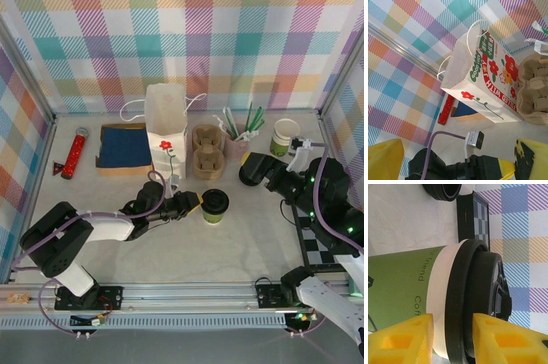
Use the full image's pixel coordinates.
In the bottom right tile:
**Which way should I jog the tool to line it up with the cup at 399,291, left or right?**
Left

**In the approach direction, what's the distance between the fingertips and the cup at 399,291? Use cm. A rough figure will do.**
2 cm

